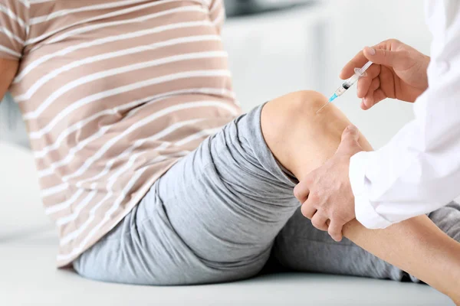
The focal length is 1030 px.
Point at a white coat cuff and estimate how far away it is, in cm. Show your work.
Pixel: (361, 195)
Edges: (354, 155), (372, 228)
Size in pixels = sqrt((372 - 354)**2 + (228 - 155)**2) = 75 px
Actual size ~ 8.7 cm
Depth = focal length * actual size / size in pixels = 1030 * 8.7 / 75 = 119.5 cm
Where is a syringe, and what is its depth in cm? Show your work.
Pixel: (348, 83)
Edges: (317, 113), (371, 62)
Size in pixels = sqrt((371 - 317)**2 + (113 - 62)**2) = 74 px
Actual size ~ 10.1 cm
Depth = focal length * actual size / size in pixels = 1030 * 10.1 / 74 = 140.6 cm
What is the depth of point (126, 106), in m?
1.655
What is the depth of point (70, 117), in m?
1.632
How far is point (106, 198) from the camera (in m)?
1.603
